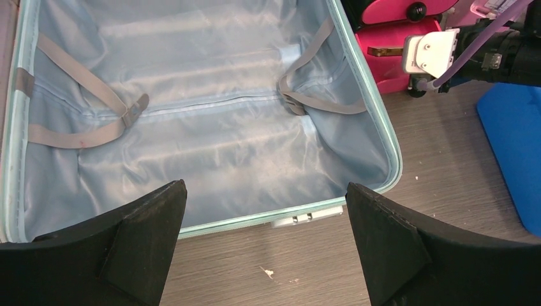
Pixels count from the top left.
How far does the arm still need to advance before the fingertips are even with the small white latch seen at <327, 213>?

approx. 6.5 cm

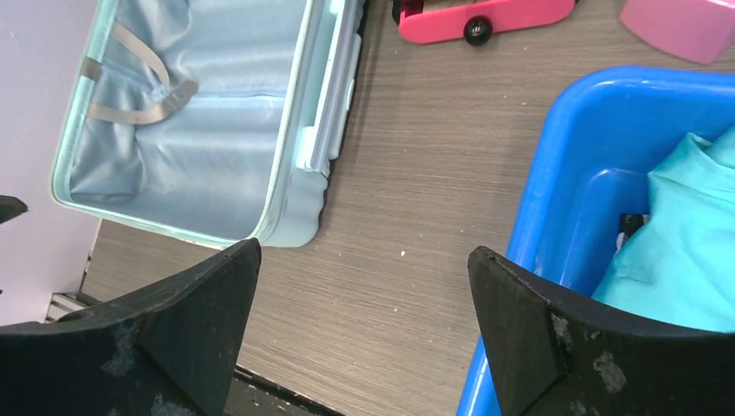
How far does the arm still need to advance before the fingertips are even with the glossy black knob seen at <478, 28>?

approx. 30.8 cm

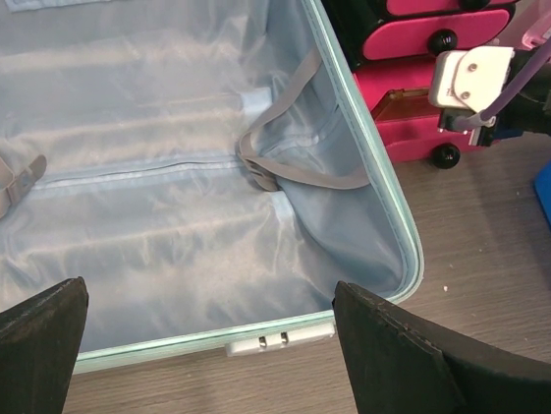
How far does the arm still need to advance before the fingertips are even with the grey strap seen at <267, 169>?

approx. 26.0 cm

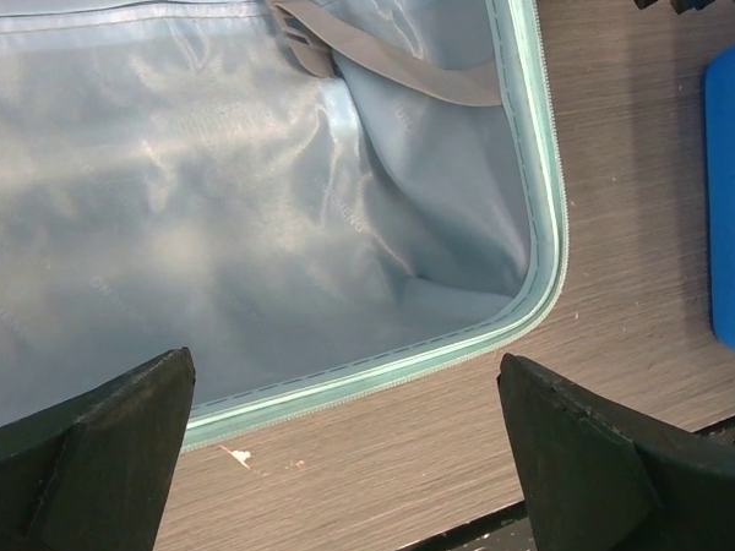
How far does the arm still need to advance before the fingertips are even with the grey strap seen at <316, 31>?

approx. 22.5 cm

